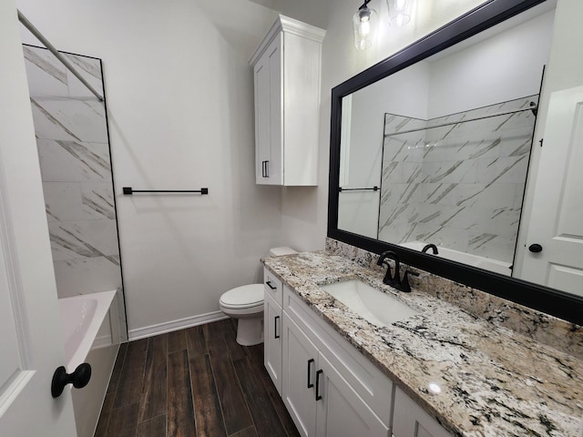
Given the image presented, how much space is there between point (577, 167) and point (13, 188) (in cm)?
143

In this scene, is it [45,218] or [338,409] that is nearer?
[45,218]

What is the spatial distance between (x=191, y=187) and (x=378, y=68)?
168cm

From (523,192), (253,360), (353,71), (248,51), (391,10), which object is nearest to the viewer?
(523,192)

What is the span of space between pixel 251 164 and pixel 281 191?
1.32ft

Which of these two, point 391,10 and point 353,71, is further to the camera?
point 353,71

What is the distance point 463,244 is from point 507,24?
0.85 m

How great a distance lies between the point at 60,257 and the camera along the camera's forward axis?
1.82 metres

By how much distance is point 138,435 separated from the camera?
4.33 feet

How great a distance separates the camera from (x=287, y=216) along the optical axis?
97.4 inches

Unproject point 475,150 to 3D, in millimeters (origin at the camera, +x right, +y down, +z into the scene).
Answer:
(812, -299, 1091)

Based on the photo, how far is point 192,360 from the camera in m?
1.88

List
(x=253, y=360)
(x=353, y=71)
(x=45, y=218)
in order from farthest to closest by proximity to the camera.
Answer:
(x=253, y=360) → (x=353, y=71) → (x=45, y=218)

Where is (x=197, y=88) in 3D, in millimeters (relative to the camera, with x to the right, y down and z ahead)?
(-797, -1098, 2096)

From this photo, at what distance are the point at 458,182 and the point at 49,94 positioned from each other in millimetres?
2567

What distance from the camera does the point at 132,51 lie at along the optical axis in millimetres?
1867

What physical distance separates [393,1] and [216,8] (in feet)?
5.17

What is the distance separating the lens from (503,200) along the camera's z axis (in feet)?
3.22

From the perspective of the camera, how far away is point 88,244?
6.18ft

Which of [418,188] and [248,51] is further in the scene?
[248,51]

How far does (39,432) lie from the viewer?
0.49 m

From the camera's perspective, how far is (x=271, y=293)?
5.08 ft

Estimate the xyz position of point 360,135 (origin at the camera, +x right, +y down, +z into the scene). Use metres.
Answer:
(0.45, -0.55, 1.63)
